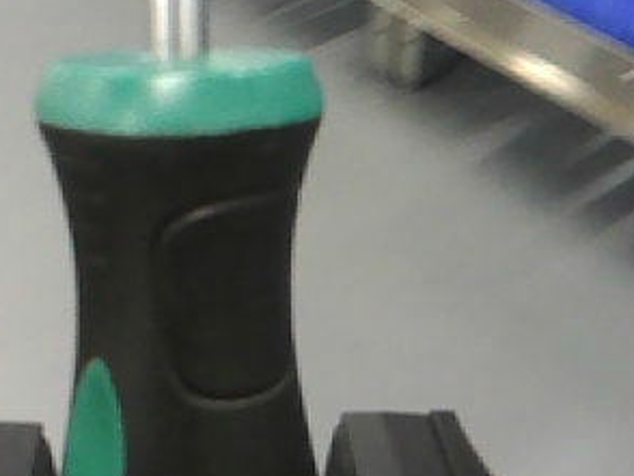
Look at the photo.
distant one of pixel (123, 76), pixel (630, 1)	pixel (630, 1)
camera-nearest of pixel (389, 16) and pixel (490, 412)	pixel (490, 412)
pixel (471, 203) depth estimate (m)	1.70
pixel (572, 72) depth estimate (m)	1.41
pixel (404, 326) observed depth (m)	1.51
